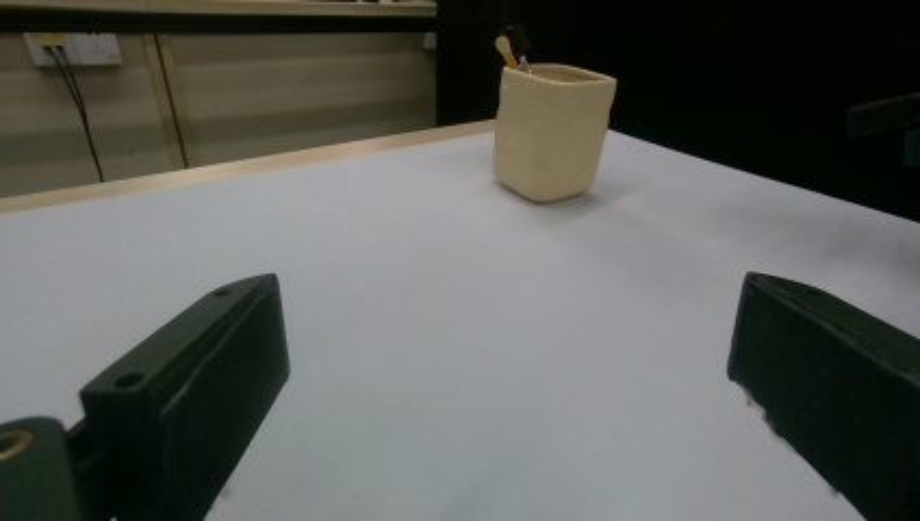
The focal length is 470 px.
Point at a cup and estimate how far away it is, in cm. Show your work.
Position in the image: (552, 131)
Edges: (496, 121), (602, 145)
Size in the image = sqrt((602 - 496)**2 + (145 - 121)**2) = 109 px
Physical size ~ 9.9 cm
Distance from the camera = focal length * physical size / size in the image = 470 * 9.9 / 109 = 42.7 cm
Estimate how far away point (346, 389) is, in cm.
23.1
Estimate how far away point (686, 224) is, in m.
0.428
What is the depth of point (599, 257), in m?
0.364
